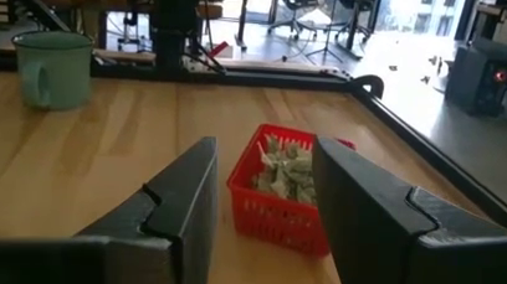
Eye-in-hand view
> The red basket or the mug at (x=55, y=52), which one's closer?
red basket
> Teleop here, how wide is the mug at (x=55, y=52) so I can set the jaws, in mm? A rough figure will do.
92
